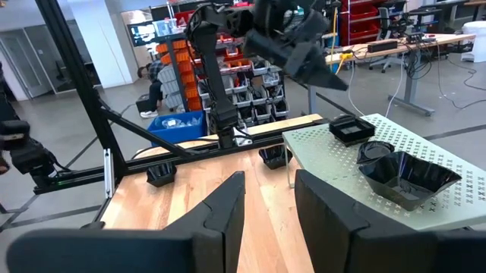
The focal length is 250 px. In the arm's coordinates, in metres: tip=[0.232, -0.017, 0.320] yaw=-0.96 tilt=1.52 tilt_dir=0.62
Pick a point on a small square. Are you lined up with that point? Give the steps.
Small square: pixel (350, 129)
Spot straight below the gripper: below the picture
Error right in the picture ≈ 0.169 m
Error up in the picture ≈ 0.336 m
Picture right, in the arm's axes = (cos(yaw), sin(yaw)) = (cos(-0.96), sin(-0.96)) = (0.574, -0.819)
Picture up, in the arm's axes = (-sin(yaw), cos(yaw)) = (0.819, 0.574)
Move = error right × picture right + error up × picture up = 0.169 × (0.574, -0.819) + 0.336 × (0.819, 0.574) = (0.372, 0.054) m
Target = tip + move = (0.232, -0.017) + (0.372, 0.054) = (0.604, 0.037) m
Distance to move = √(0.372² + 0.054²) = 0.376 m
Lined up (within 0.02 m)? 0.376 ≥ 0.02, so no
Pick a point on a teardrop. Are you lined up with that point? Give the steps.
Teardrop: pixel (374, 151)
Spot straight below the gripper: below the picture
Error right in the picture ≈ 0.180 m
Error up in the picture ≈ 0.264 m
Picture right, in the arm's axes = (cos(yaw), sin(yaw)) = (cos(-0.96), sin(-0.96)) = (0.574, -0.819)
Picture up, in the arm's axes = (-sin(yaw), cos(yaw)) = (0.819, 0.574)
Move = error right × picture right + error up × picture up = 0.180 × (0.574, -0.819) + 0.264 × (0.819, 0.574) = (0.320, 0.004) m
Target = tip + move = (0.232, -0.017) + (0.320, 0.004) = (0.552, -0.013) m
Distance to move = √(0.320² + 0.004²) = 0.320 m
Lined up (within 0.02 m)? 0.320 ≥ 0.02, so no
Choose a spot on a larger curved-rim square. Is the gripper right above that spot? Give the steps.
Larger curved-rim square: pixel (410, 176)
Spot straight below the gripper: below the picture
Error right in the picture ≈ 0.201 m
Error up in the picture ≈ 0.203 m
Picture right, in the arm's axes = (cos(yaw), sin(yaw)) = (cos(-0.96), sin(-0.96)) = (0.574, -0.819)
Picture up, in the arm's axes = (-sin(yaw), cos(yaw)) = (0.819, 0.574)
Move = error right × picture right + error up × picture up = 0.201 × (0.574, -0.819) + 0.203 × (0.819, 0.574) = (0.282, -0.048) m
Target = tip + move = (0.232, -0.017) + (0.282, -0.048) = (0.514, -0.065) m
Distance to move = √(0.282² + (-0.048)²) = 0.286 m
Lined up (within 0.02 m)? 0.286 ≥ 0.02, so no
